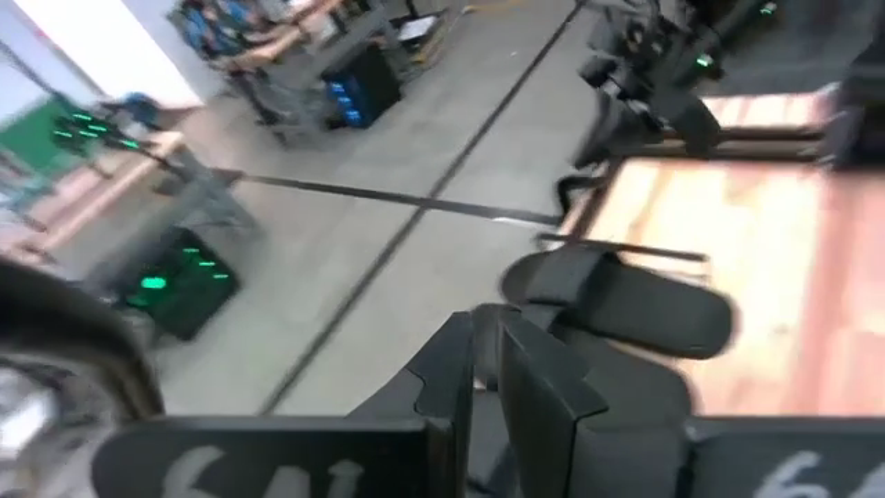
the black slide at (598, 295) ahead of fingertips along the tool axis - 35.9 cm
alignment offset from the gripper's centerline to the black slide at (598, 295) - right by 15.9 cm, down by 16.0 cm
